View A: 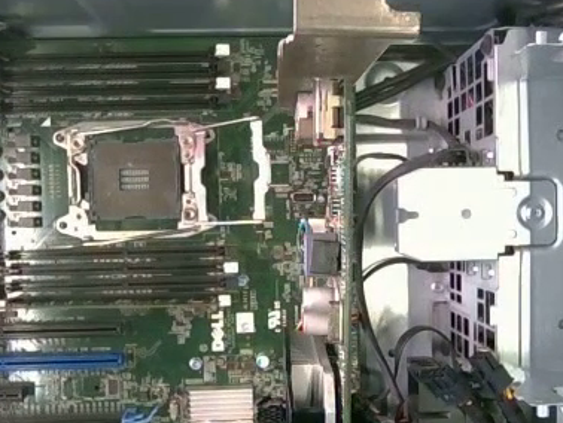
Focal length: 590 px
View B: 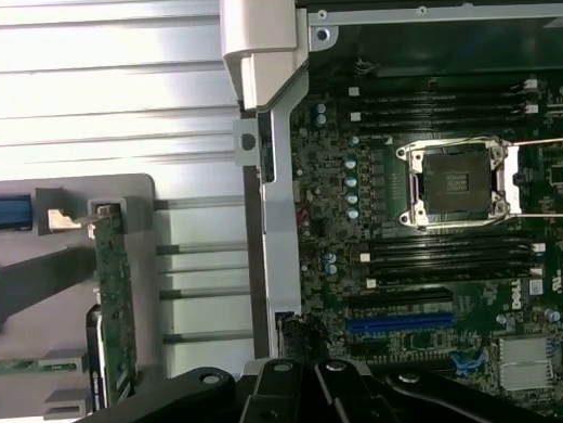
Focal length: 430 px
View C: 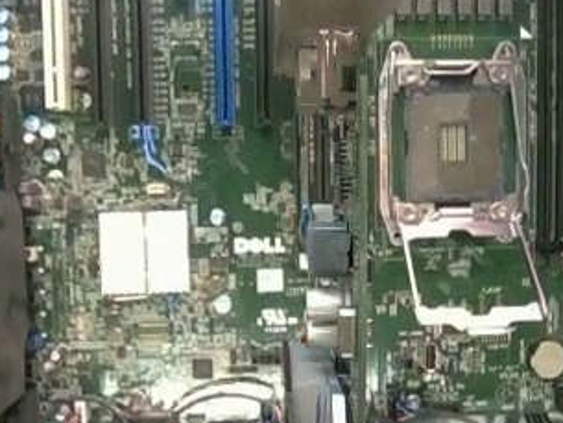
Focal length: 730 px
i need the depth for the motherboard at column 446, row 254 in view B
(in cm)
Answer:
around 36.3 centimetres
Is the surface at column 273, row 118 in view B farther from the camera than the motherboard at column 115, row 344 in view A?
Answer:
no
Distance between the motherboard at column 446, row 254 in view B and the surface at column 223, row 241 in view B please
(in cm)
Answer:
around 19.3 centimetres
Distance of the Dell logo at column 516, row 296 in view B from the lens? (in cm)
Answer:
around 36.9 centimetres
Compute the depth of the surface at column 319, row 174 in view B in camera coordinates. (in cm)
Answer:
around 35.8 centimetres
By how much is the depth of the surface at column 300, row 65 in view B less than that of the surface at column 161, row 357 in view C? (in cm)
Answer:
16.3 centimetres
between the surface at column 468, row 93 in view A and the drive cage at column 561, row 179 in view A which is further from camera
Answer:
the surface at column 468, row 93 in view A
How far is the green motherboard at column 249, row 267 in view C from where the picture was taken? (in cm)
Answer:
around 37.2 centimetres
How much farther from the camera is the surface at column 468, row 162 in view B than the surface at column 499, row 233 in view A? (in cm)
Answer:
5.5 centimetres
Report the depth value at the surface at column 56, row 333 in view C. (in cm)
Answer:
around 37.0 centimetres
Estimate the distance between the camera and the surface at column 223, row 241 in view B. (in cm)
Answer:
around 37.7 centimetres
